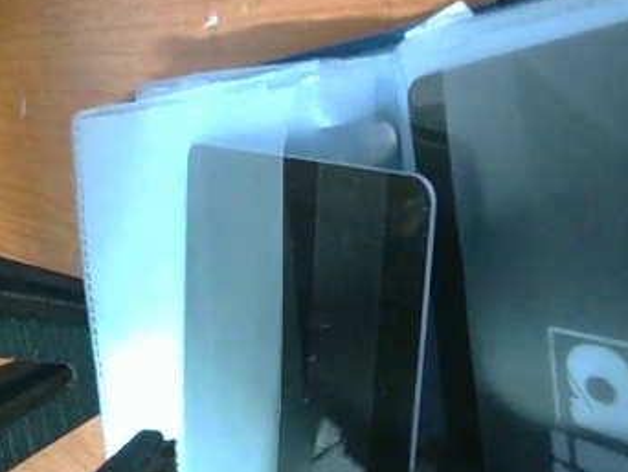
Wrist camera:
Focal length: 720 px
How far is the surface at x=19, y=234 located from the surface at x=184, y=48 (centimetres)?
The real-world distance between the surface at x=19, y=234 and the surface at x=184, y=48 is approximately 11.6cm.
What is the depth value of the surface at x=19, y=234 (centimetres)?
The camera's distance to the surface at x=19, y=234 comes out to 22.5cm.
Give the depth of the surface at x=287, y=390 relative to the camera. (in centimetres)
The camera is separated from the surface at x=287, y=390 by 9.7cm.
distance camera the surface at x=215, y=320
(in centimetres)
Measured from the camera, the surface at x=215, y=320 is 10.8cm away.
